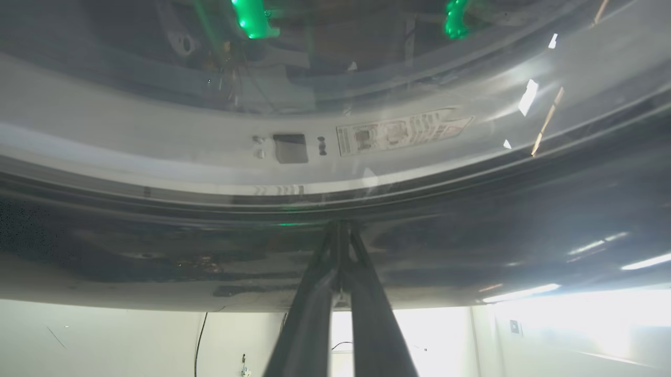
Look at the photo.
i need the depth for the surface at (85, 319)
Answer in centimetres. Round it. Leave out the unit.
48
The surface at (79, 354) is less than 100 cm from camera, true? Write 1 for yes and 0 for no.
1
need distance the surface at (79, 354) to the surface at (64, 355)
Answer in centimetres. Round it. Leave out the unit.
4
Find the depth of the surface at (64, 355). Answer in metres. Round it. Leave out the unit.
0.42
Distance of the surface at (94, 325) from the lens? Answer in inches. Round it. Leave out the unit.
20
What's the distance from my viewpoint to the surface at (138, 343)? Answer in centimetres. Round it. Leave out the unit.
61
